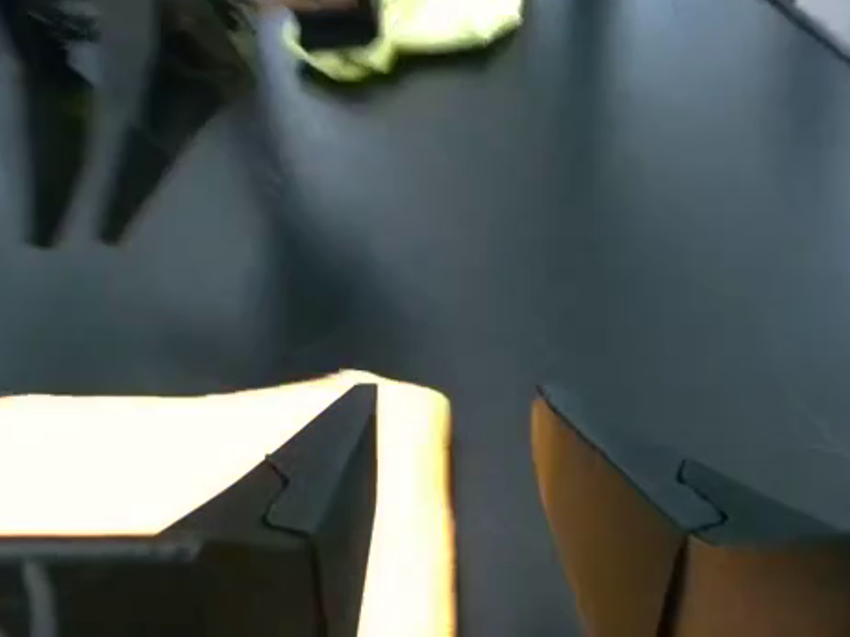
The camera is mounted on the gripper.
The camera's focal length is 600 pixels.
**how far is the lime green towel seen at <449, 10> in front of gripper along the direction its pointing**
Roughly 29.6 centimeters.

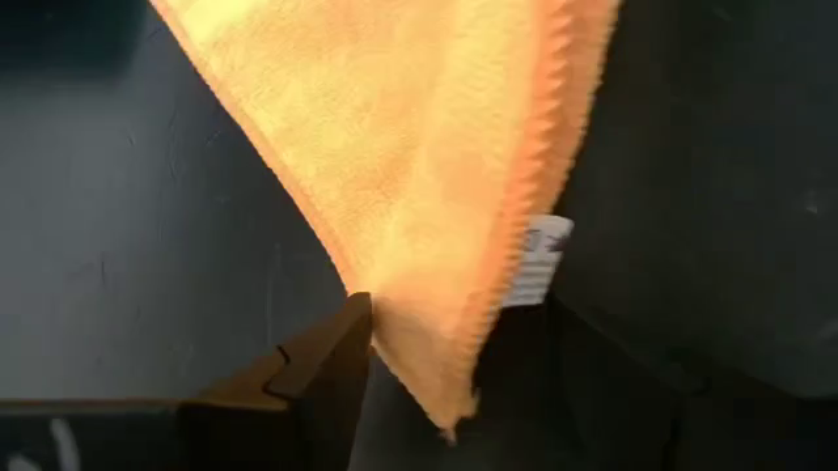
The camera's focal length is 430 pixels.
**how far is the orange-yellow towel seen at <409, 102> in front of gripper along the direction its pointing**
Roughly 2.8 centimeters.

